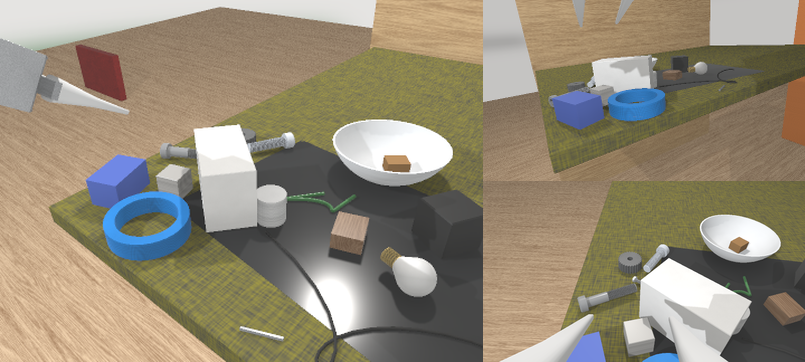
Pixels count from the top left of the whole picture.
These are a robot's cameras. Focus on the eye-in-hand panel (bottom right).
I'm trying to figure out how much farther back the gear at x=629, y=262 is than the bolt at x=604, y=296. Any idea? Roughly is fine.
About 0.06 meters
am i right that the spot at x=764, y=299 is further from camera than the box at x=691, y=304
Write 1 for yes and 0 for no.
1
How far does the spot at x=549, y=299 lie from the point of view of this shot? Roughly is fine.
About 1.46 meters
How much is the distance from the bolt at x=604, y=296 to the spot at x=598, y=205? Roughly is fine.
About 2.42 meters
